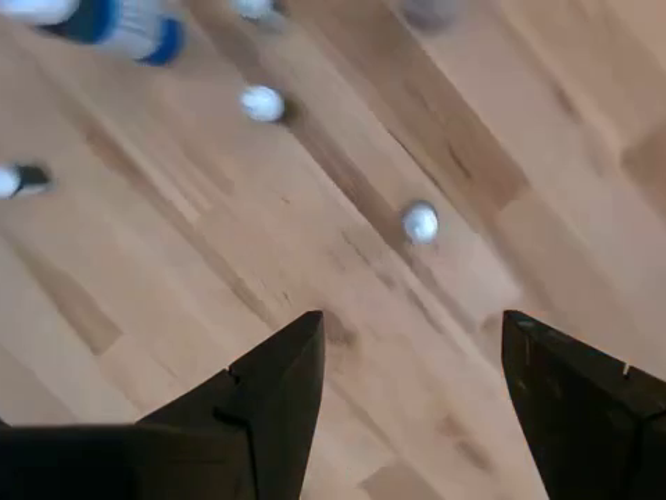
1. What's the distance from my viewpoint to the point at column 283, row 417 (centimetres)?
About 7.4 cm.
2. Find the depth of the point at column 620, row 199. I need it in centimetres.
About 24.2 cm.
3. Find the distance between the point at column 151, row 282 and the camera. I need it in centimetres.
About 31.0 cm.
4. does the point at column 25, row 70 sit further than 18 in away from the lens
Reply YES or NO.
NO.
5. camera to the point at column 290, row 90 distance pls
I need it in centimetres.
About 26.2 cm.
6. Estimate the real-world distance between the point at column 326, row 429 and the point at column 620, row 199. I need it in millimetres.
About 239 mm.
